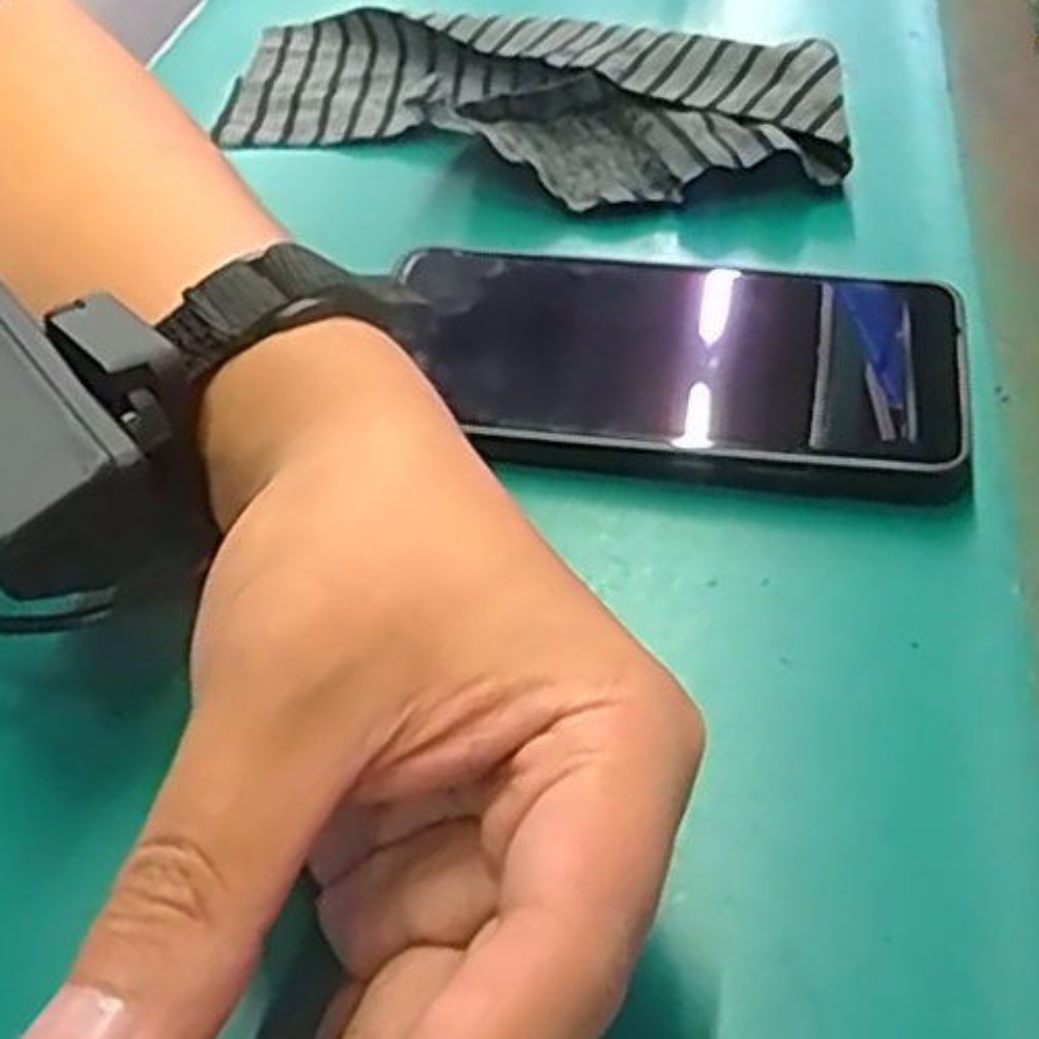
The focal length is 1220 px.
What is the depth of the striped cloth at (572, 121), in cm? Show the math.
Edges: (232, 85), (848, 137)
Actual span ≈ 21.8 cm
Span in pixels = √((848 − 232)² + (137 − 85)²) = 618 px
Distance = focal length × actual span / span in pixels = 1220 × 21.8 / 618 = 43.0 cm
